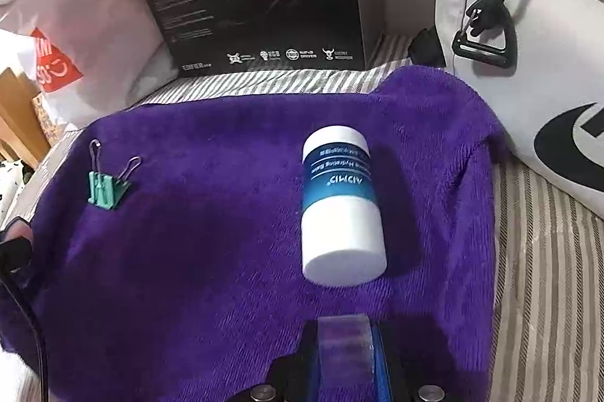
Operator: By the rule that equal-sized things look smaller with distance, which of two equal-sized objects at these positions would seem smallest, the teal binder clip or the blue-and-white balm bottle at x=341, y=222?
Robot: the teal binder clip
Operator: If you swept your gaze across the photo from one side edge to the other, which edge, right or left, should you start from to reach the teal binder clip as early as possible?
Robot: left
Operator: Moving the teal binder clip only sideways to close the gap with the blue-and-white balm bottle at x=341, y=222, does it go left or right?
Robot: right
